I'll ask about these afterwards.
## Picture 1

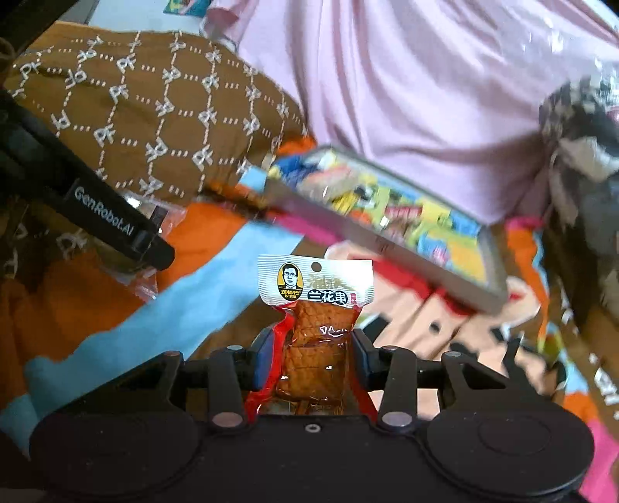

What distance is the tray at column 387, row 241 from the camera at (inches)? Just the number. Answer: 12.8
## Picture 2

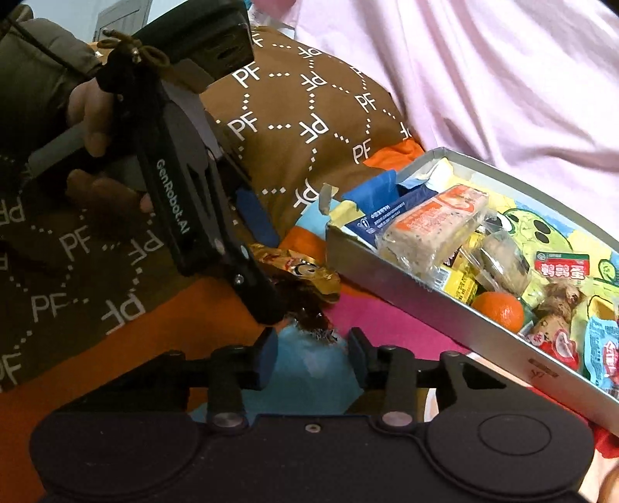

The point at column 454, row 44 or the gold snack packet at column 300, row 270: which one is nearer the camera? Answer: gold snack packet at column 300, row 270
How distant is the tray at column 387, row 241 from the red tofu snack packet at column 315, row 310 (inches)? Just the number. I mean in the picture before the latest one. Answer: 8.1
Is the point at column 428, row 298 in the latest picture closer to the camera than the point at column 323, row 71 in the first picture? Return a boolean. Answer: true
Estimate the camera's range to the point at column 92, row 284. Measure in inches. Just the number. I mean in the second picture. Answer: 6.5
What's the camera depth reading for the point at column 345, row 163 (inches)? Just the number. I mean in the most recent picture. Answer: 11.7
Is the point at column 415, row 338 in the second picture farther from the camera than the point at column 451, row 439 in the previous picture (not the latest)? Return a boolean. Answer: true
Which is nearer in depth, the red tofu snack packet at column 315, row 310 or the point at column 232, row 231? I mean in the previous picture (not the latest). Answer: red tofu snack packet at column 315, row 310
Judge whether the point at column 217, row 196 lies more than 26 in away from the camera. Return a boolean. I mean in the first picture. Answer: false
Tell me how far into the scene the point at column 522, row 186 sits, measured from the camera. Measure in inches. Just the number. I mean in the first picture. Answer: 20.5
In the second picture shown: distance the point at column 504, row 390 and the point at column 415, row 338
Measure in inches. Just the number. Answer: 4.1
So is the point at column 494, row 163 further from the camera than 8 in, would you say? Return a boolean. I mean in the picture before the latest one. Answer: true
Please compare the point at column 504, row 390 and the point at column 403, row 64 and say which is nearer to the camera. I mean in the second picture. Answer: point at column 504, row 390
